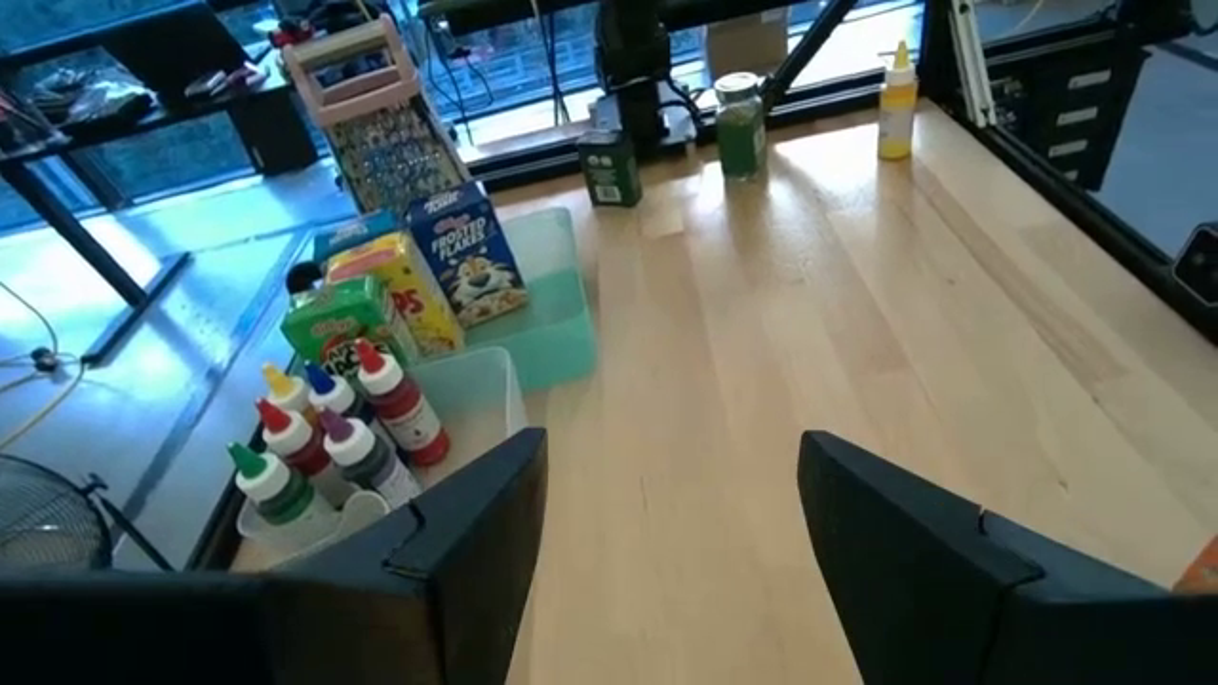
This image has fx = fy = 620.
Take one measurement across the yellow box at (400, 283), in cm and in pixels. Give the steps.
True size: about 12.1 cm
Edges: (353, 248), (464, 332)
Apparent size = sqrt((464 - 353)^2 + (332 - 248)^2) = 139 px
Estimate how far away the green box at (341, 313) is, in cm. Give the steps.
True size: about 6.8 cm
Edges: (333, 283), (357, 370)
Apparent size = sqrt((357 - 333)^2 + (370 - 283)^2) = 90 px
Distance = focal length * true size / apparent size = 620 * 6.8 / 90 = 46.8 cm
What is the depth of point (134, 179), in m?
3.439
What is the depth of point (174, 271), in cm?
281.1
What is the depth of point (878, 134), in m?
0.709
